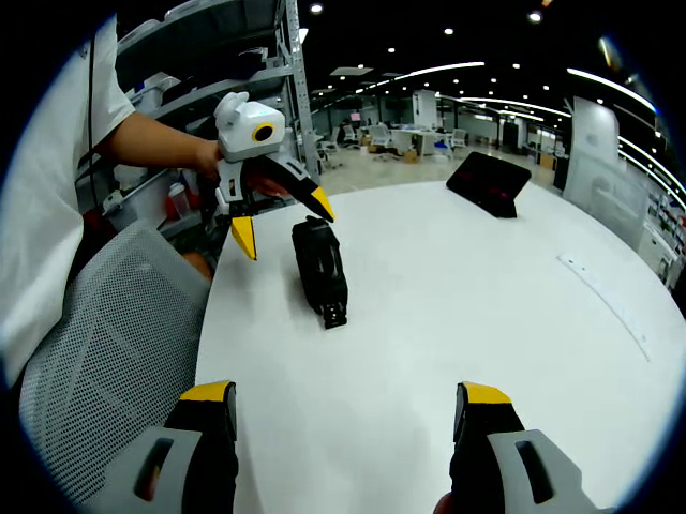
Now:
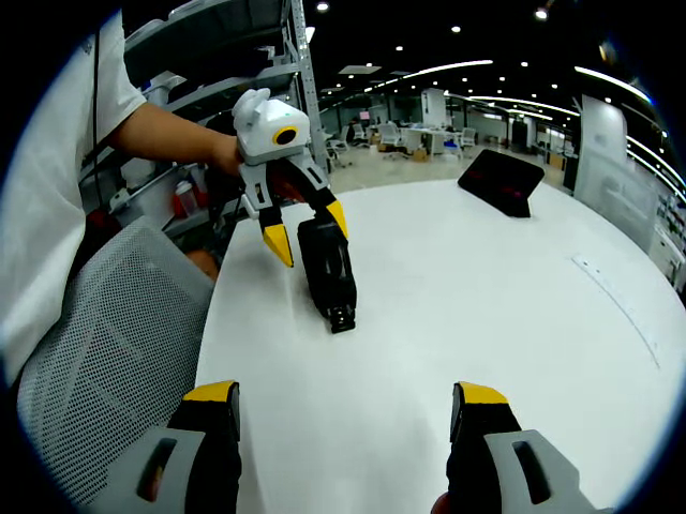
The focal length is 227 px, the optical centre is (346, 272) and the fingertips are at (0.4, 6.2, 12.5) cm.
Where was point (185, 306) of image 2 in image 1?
[182, 306]
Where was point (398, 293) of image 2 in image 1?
[387, 292]
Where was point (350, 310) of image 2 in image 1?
[342, 307]
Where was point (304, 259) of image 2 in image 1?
[298, 259]
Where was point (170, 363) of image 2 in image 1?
[168, 363]
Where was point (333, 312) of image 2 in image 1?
[326, 308]
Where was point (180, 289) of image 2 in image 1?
[177, 290]
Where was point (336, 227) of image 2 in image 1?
[328, 228]
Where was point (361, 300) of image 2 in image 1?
[352, 298]
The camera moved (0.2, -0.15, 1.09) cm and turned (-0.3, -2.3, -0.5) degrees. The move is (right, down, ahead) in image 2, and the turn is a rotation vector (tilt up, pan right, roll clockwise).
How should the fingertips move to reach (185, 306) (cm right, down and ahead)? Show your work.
In image 1: (182, 306)
Lens distortion: too large to triangulate
Depth ~ 24.8 cm
Right of the camera ~ -21.5 cm
Down from the camera ~ 4.7 cm
From the fingertips = (right, down, depth) - fingertips = (-21.5, 4.7, 24.8) - (0.4, 6.2, 12.5) = (-21.9, -1.5, 12.3) cm
Between the fingers? no
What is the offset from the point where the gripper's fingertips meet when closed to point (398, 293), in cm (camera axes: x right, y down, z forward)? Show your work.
In image 1: (387, 292)
Lens distortion: small
Corrected for the turn = (387, 292) rotated by (0.3, 2.3, 0.5) degrees = (396, 291)
Parallax in x = 396 - 398 = -2 px, too small to triangulate
Depth ~ 24.8 cm
Right of the camera ~ 5.8 cm
Down from the camera ~ 2.4 cm
From the fingertips = (right, down, depth) - fingertips = (5.8, 2.4, 24.8) - (0.4, 6.2, 12.5) = (5.4, -3.8, 12.3) cm
Between the fingers? no
